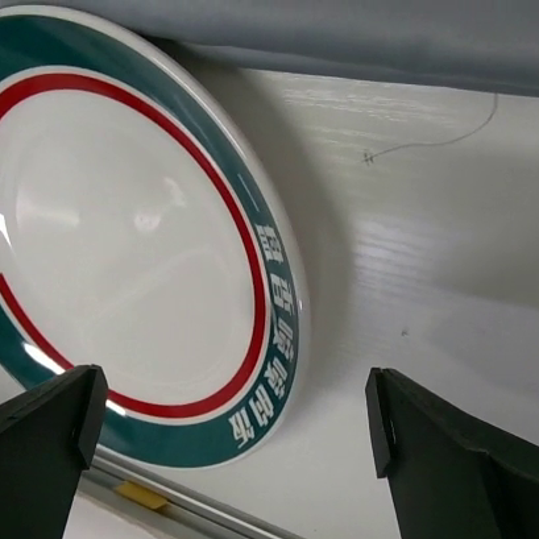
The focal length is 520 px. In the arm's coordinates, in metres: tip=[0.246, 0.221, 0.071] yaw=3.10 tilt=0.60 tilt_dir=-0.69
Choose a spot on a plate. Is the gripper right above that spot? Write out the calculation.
Plate: pixel (108, 224)
Where the gripper would land: (290, 320)
Offset right in the image ≈ -0.096 m
Offset up in the image ≈ 0.012 m
Image right, in the arm's axes = (cos(yaw), sin(yaw)) = (cos(3.10), sin(3.10)) = (-0.999, 0.042)
Image up, in the arm's axes = (-sin(yaw), cos(yaw)) = (-0.042, -0.999)
Move = offset right × image right + offset up × image up = -0.096 × (-0.999, 0.042) + 0.012 × (-0.042, -0.999) = (0.095, -0.016) m
Target = tip + move = (0.246, 0.221) + (0.095, -0.016) = (0.341, 0.205) m
Length of the move = √(0.095² + (-0.016)²) = 0.096 m
Lined up (within 0.02 m)? 0.096 ≥ 0.02, so no
